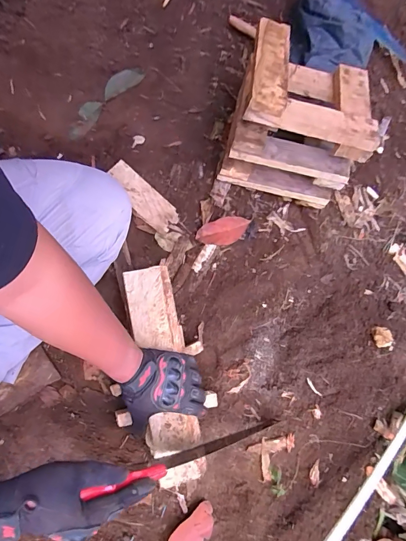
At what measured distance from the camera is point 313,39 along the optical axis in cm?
101.9

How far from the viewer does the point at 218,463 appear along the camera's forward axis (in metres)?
0.631

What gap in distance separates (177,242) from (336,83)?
0.440m

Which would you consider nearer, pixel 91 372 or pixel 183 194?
pixel 91 372

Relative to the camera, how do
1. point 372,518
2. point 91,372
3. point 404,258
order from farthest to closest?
point 404,258 > point 372,518 > point 91,372

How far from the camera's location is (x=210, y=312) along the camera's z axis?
0.739 m

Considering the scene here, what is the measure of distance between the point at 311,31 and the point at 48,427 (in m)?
1.050

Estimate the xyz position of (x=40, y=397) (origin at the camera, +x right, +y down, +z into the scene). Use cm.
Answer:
(-30.1, 23.7, 58.3)

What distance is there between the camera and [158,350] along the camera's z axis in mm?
559

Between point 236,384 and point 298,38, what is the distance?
2.635 ft

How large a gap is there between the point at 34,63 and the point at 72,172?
33.9 cm

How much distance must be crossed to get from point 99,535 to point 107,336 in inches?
16.09

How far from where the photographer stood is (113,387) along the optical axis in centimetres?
60.6

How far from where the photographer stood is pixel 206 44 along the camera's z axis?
993 millimetres

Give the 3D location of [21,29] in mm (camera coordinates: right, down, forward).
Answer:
(-368, -455, 752)

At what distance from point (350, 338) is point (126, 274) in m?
0.519

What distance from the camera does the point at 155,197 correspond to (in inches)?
30.82

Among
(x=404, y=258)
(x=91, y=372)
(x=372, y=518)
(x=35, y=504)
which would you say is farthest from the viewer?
(x=404, y=258)

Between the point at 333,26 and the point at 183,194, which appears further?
the point at 333,26

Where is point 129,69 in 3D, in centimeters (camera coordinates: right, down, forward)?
(-17.9, -42.1, 86.8)

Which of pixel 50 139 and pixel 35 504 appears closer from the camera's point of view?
pixel 35 504

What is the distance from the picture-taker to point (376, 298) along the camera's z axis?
0.911 metres

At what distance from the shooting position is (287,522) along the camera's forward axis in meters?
0.649
